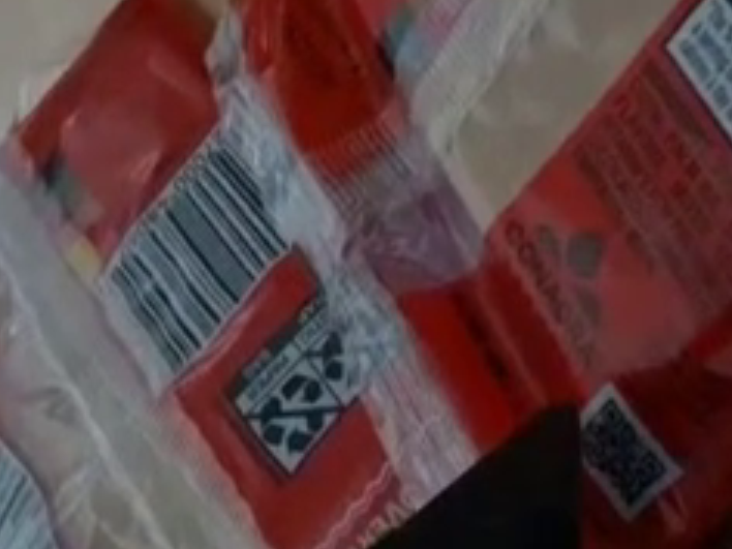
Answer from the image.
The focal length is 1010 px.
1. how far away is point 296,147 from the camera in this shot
0.142 metres
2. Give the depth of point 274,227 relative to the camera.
0.145 metres
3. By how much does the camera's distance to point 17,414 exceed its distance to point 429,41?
0.047 metres
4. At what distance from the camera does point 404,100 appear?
0.133 metres
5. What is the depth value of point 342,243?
0.134 metres
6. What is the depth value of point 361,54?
0.140 metres
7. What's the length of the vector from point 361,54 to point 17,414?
0.083 metres
